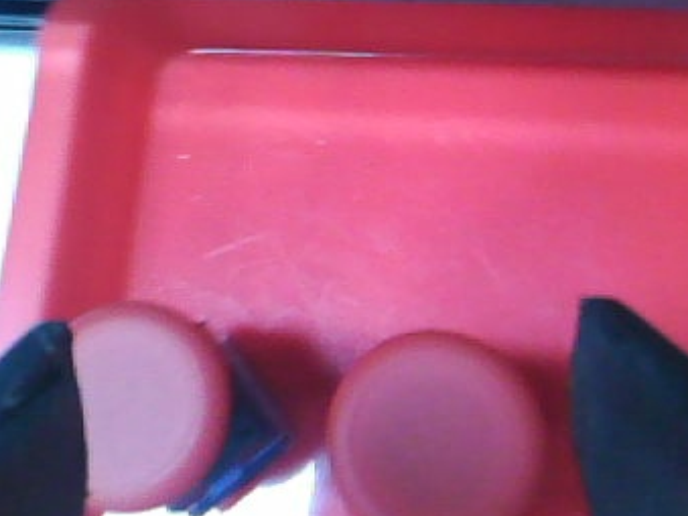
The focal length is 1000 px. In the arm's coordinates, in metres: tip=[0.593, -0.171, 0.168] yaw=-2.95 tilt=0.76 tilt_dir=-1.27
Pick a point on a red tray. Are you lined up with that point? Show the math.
Red tray: at (317, 177)
Going straight down, the gripper lands at: (379, 440)
Error right in the image: about -0.019 m
Error up in the image: about 0.074 m
Image right, in the arm's axes = (cos(yaw), sin(yaw)) = (cos(-2.95), sin(-2.95)) = (-0.982, -0.190)
Image up, in the arm's axes = (-sin(yaw), cos(yaw)) = (0.190, -0.982)
Move = error right * image right + error up * image up = -0.019 * (-0.982, -0.190) + 0.074 * (0.190, -0.982) = (0.033, -0.069) m
Target = tip + move = (0.593, -0.171) + (0.033, -0.069) = (0.626, -0.240) m
Distance to move = sqrt(0.033^2 + (-0.069)^2) = 0.076 m
Lined up (within 0.02 m)? 0.076 >= 0.02, so no
